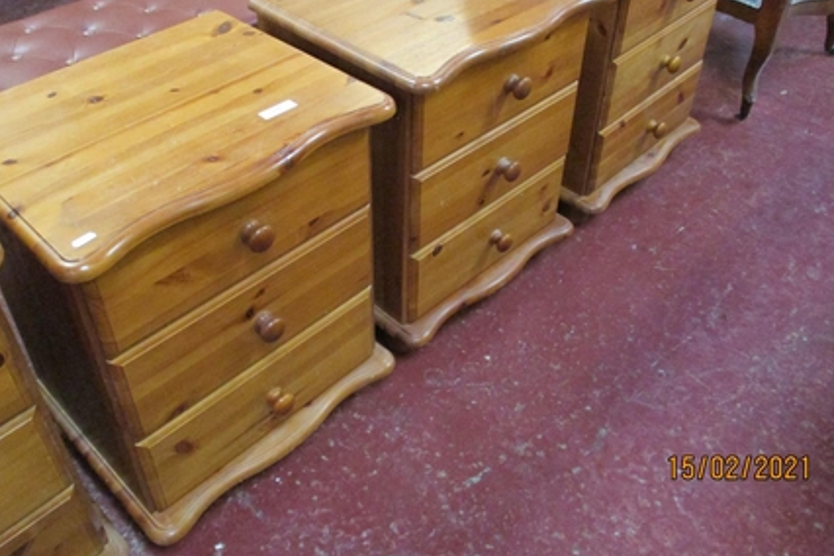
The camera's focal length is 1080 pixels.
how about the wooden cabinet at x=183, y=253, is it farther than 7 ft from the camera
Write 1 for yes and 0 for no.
0
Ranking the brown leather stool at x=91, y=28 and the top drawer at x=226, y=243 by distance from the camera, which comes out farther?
The brown leather stool is further.
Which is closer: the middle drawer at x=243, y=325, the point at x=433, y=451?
Closer: the middle drawer at x=243, y=325
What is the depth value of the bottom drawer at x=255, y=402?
Somewhere near 5.0 ft.
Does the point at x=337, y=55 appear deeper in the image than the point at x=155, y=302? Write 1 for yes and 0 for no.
1
